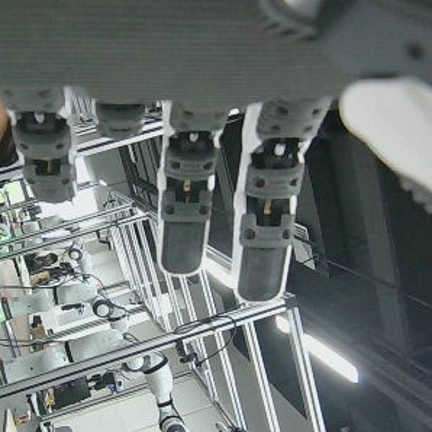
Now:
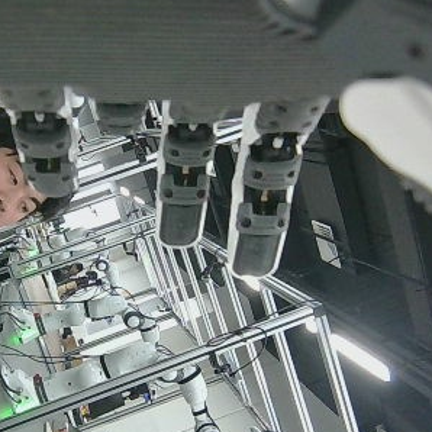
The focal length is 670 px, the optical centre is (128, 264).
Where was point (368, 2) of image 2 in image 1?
on the gripper
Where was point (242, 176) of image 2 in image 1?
moved
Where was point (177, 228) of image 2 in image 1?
moved
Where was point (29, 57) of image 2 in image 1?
on the gripper
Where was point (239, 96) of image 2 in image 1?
on the gripper
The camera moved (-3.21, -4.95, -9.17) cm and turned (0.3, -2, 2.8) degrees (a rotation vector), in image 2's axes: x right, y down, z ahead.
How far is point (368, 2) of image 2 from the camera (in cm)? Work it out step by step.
Same point in image 1: it moves with the camera, so can't triangulate
Estimated depth ≈ 6.7 cm
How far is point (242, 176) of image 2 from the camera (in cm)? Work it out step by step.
Same point in image 1: it moved, so can't triangulate
Estimated depth ≈ 20.1 cm
